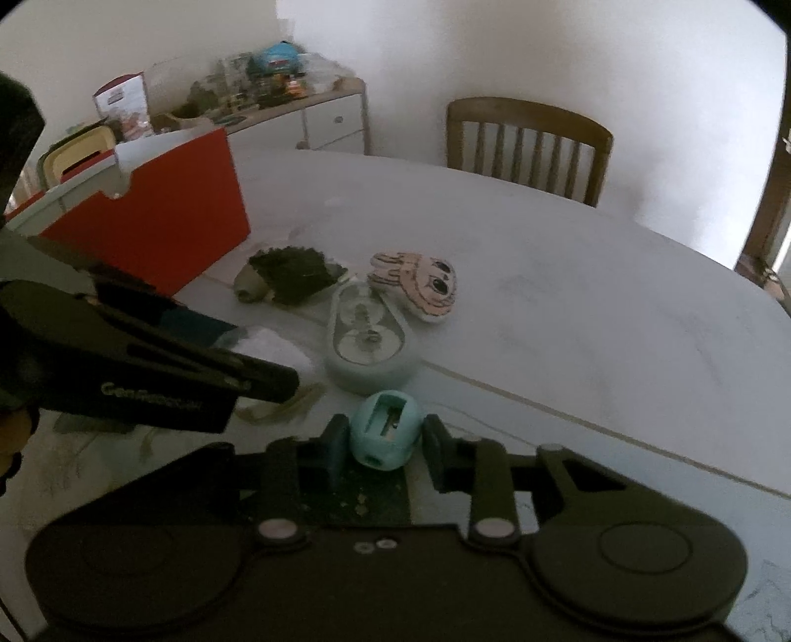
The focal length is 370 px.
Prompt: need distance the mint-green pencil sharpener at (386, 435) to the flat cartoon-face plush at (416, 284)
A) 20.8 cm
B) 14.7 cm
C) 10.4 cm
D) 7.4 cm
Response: C)

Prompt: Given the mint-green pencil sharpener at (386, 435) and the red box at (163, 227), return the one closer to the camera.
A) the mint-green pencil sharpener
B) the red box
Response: A)

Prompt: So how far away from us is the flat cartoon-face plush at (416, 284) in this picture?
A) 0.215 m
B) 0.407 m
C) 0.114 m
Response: A)

